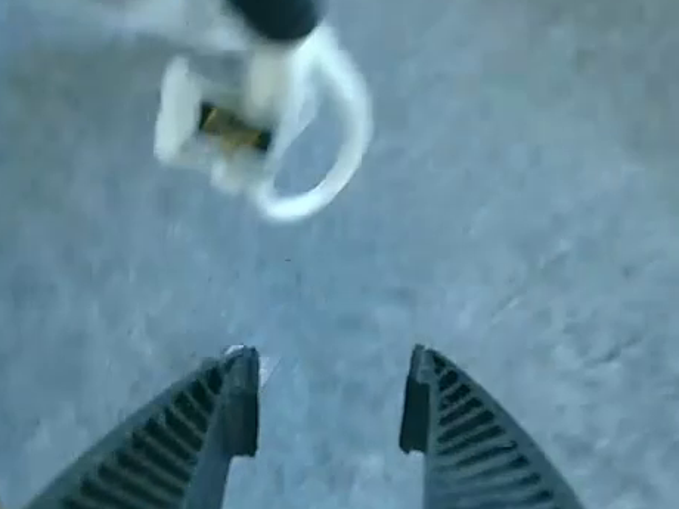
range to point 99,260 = 268 mm
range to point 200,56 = 306 mm
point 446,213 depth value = 267 mm
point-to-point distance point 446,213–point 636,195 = 73 mm
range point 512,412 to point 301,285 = 89 mm
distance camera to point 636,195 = 265 mm
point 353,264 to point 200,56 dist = 127 mm
